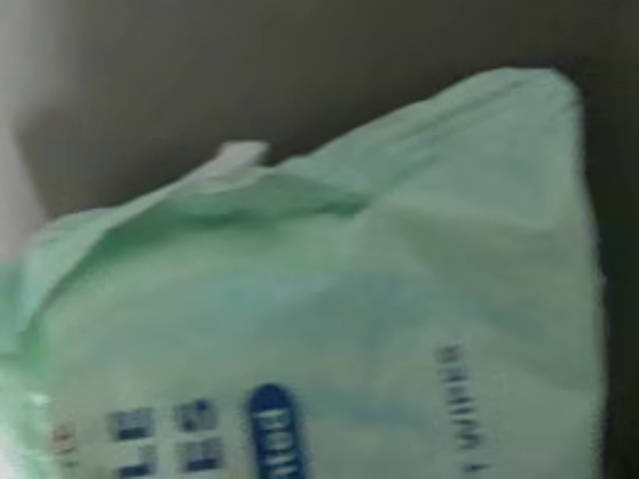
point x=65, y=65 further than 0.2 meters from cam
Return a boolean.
False
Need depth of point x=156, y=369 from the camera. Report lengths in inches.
Roughly 3.4 inches from the viewpoint.
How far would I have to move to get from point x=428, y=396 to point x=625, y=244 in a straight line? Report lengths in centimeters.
They're about 2.9 centimeters apart.
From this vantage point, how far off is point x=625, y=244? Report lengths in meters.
About 0.092 meters from the camera.
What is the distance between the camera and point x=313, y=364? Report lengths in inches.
3.4 inches or so.
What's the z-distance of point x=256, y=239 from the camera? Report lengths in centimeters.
I'd say 8.8 centimeters.
